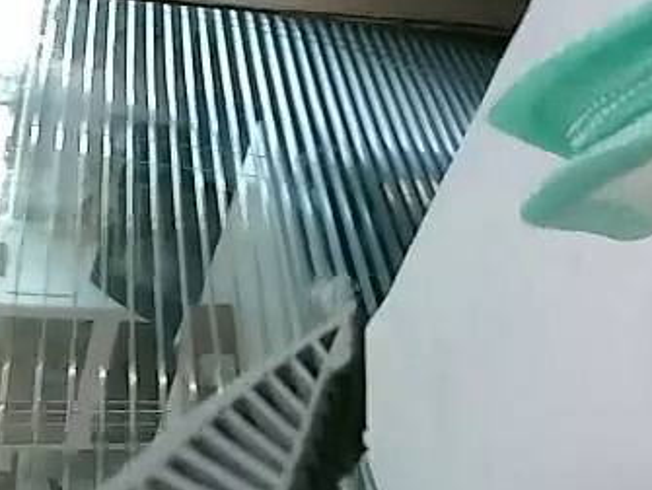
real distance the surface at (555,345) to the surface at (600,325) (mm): 50
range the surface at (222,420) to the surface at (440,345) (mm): 609
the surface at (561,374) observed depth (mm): 525
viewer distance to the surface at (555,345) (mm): 535
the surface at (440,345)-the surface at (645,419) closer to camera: surface at (645,419)
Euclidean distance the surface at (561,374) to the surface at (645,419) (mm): 84
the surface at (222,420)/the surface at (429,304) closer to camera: surface at (222,420)
